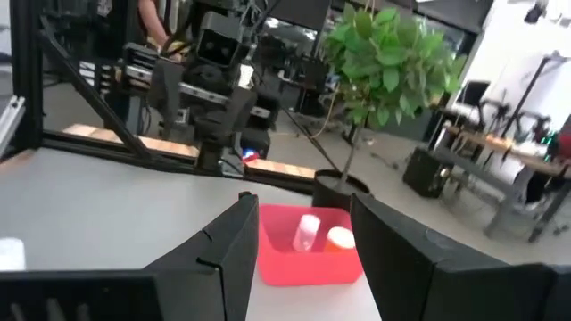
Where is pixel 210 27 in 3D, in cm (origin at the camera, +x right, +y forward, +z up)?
(-8.3, 31.9, 14.5)

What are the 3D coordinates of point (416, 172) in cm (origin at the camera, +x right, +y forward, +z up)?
(158.7, 347.4, -17.6)

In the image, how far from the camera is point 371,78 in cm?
42.7

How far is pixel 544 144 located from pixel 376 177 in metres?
1.633

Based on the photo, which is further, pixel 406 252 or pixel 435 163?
pixel 435 163

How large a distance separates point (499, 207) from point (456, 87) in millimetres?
3028

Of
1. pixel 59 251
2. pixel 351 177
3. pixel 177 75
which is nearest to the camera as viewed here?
pixel 177 75

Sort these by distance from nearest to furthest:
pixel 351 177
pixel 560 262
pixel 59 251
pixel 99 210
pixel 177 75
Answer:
1. pixel 177 75
2. pixel 59 251
3. pixel 99 210
4. pixel 351 177
5. pixel 560 262

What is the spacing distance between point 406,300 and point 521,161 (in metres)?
3.279

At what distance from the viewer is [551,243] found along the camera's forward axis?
2942 mm

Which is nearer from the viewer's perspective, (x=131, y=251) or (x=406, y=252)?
(x=406, y=252)

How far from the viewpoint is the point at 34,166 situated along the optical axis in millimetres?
533

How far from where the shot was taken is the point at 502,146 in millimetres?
2783

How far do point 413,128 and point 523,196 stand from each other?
228.9 cm

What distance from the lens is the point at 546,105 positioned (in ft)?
10.793

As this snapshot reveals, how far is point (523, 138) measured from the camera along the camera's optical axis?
285.2 centimetres

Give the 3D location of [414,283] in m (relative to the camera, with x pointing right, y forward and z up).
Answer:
(0.029, 0.065, -0.028)

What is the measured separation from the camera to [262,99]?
0.375 m

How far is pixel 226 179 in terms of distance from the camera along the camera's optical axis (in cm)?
67.5

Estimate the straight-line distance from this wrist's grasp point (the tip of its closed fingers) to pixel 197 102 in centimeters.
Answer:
28.0

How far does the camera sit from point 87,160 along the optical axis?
1.972ft

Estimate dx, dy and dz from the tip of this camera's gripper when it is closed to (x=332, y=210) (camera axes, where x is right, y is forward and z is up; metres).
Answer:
(0.077, 0.421, -0.078)

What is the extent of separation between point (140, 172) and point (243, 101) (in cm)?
39.6

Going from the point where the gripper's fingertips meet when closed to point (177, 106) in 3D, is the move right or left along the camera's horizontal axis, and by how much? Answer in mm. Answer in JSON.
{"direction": "left", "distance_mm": 115}

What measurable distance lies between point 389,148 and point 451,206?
6.236ft

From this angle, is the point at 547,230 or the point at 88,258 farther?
the point at 547,230

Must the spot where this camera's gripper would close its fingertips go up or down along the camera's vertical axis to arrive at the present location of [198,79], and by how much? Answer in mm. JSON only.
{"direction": "up", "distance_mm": 110}
